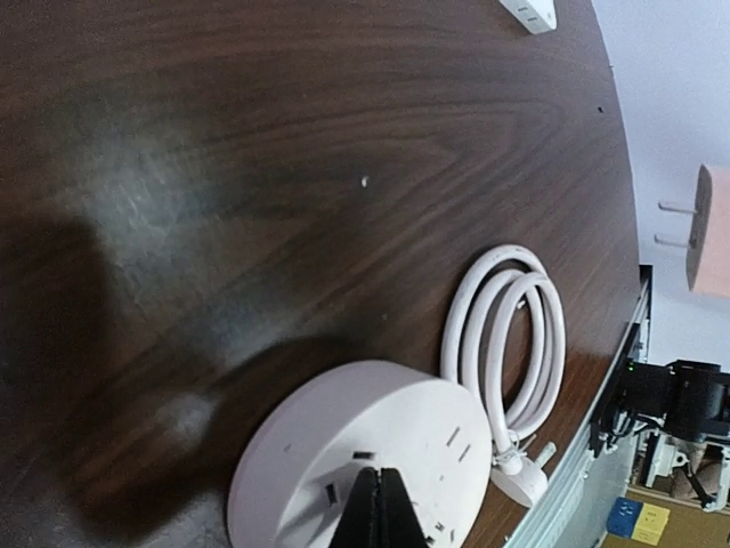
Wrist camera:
Could you estimate how far the point at (x=590, y=103) is from the camera? Reply in plain English.
The distance from the camera to the point at (x=590, y=103) is 0.297 meters.
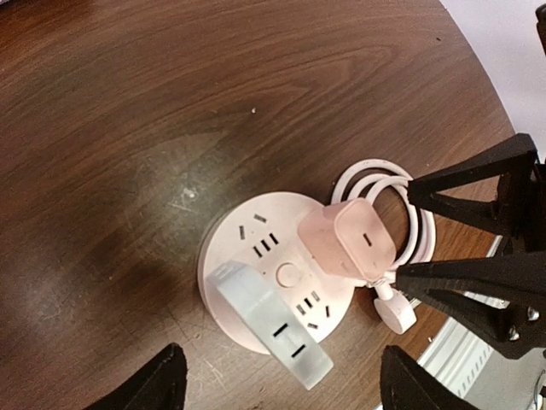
Could you estimate how far the point at (x=512, y=294) is from the camera? Reply in plain English.
The distance from the camera to the point at (x=512, y=294) is 0.078 meters.
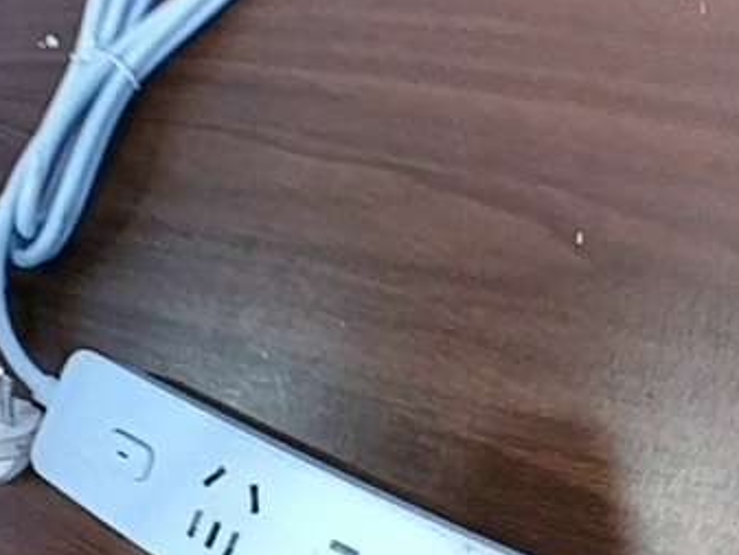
Could you estimate how far the point at (x=112, y=174) is from the camera? Reply in plain English.
The distance from the camera to the point at (x=112, y=174) is 0.274 meters.
